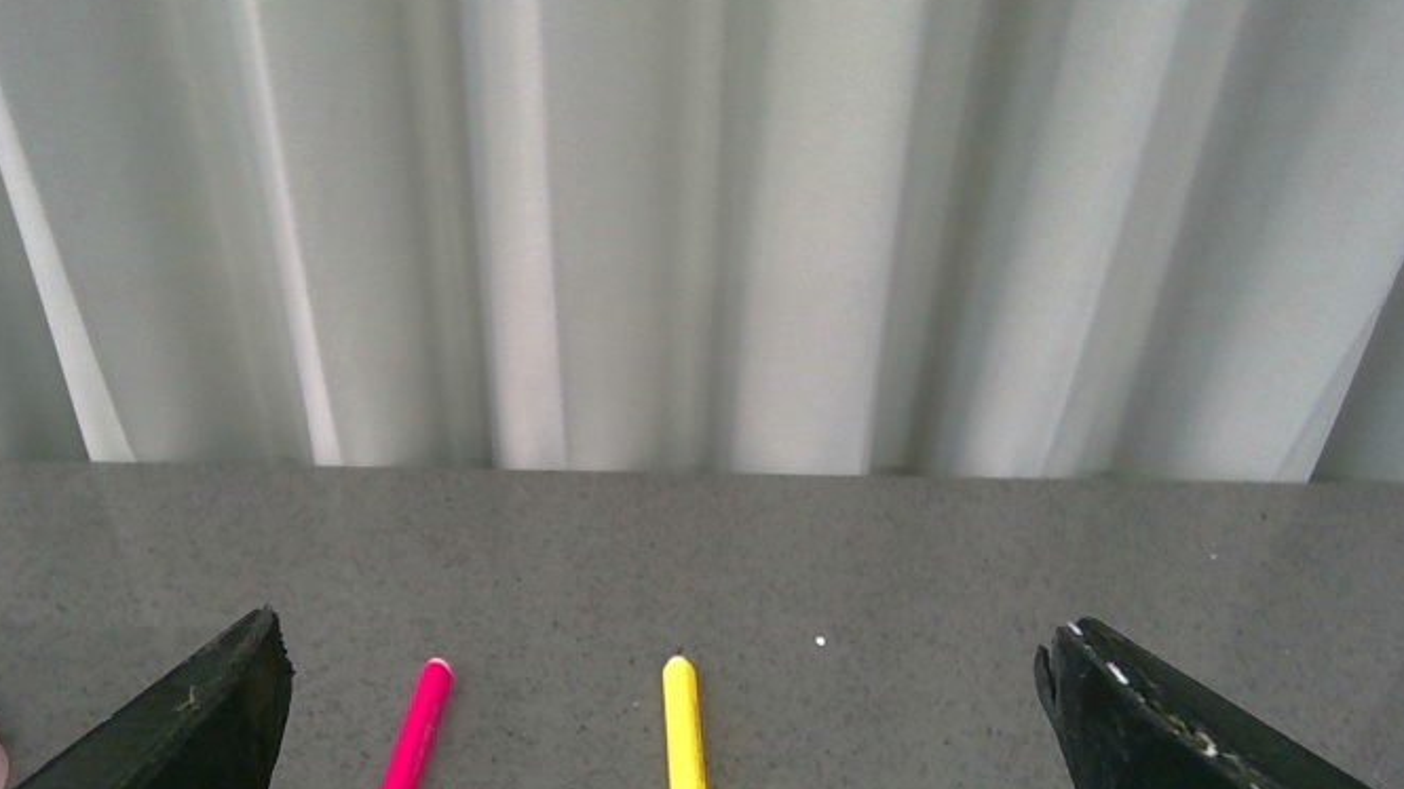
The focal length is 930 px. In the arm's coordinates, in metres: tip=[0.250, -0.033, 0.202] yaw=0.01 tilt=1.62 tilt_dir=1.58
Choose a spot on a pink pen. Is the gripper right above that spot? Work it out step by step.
Pink pen: pixel (397, 783)
Spot straight below the gripper: below the picture
Offset right in the picture ≈ -0.103 m
Offset up in the picture ≈ 0.208 m
Picture right, in the arm's axes = (cos(yaw), sin(yaw)) = (cos(0.01), sin(0.01)) = (1.000, 0.010)
Picture up, in the arm's axes = (-sin(yaw), cos(yaw)) = (-0.010, 1.000)
Move = offset right * picture right + offset up * picture up = -0.103 * (1.000, 0.010) + 0.208 * (-0.010, 1.000) = (-0.105, 0.207) m
Target = tip + move = (0.250, -0.033) + (-0.105, 0.207) = (0.145, 0.174) m
Length of the move = sqrt((-0.105)^2 + 0.207^2) = 0.232 m
Lined up (within 0.02 m)? 0.232 >= 0.02, so no
